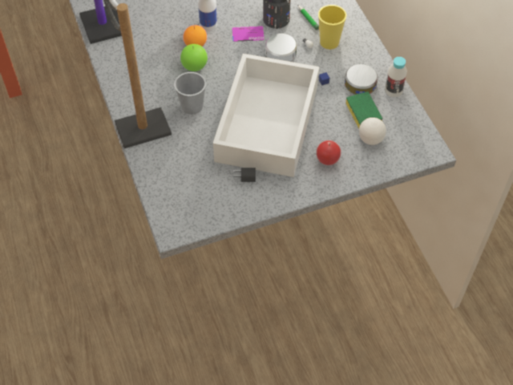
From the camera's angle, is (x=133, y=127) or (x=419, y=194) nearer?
(x=133, y=127)

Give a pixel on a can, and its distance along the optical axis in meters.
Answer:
[280, 47], 2.256 meters

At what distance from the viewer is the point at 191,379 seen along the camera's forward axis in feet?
8.94

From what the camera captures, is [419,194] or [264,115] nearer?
[264,115]

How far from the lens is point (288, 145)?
2109mm

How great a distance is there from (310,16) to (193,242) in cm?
78.1

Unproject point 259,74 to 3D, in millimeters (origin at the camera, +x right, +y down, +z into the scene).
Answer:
(7, -308, 2223)

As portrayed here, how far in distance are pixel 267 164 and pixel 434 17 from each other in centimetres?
72.4

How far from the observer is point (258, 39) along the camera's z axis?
2.32m

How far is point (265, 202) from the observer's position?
201.6 cm

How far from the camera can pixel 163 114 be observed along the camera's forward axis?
84.73 inches

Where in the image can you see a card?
(248,34)

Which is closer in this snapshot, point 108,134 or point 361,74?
point 361,74

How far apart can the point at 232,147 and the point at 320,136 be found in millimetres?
247

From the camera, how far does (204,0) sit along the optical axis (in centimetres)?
226.2

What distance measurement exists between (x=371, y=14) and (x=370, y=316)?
3.300 feet

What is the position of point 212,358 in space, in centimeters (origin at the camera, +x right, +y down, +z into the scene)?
(-14.5, 54.3, 276.7)

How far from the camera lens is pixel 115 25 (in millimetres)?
2001

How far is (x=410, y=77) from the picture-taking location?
2.65 metres
